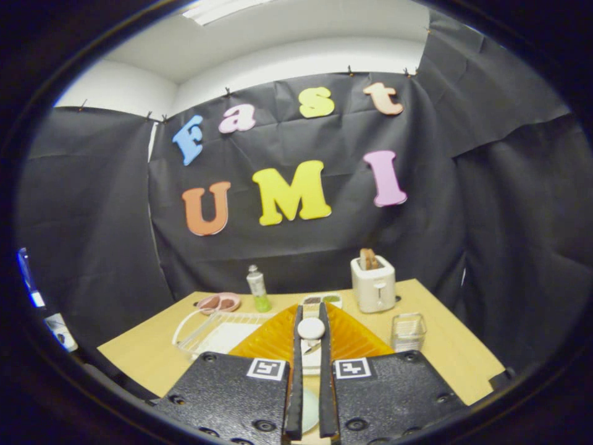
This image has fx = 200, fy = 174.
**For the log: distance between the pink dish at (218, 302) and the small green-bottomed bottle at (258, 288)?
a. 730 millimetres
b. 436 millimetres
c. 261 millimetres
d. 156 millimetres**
c

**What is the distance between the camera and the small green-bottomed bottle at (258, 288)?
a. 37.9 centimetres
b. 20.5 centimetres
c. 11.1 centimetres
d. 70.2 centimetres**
d

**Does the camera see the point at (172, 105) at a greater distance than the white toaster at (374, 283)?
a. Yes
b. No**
a

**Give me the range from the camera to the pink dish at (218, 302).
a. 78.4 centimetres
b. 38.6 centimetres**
a

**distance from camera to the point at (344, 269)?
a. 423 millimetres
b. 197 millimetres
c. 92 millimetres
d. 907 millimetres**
d

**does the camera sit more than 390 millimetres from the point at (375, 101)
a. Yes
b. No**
a

